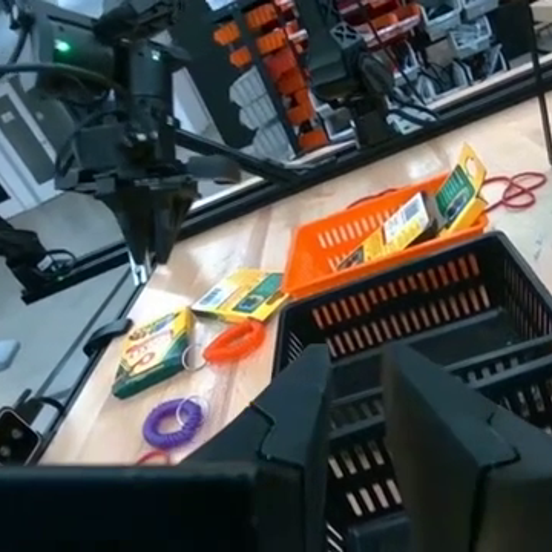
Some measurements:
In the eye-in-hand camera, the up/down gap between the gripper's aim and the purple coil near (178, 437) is 17.7 cm down.
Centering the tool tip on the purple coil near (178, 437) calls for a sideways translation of 10.1 cm left.
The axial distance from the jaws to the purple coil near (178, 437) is 20.2 cm.
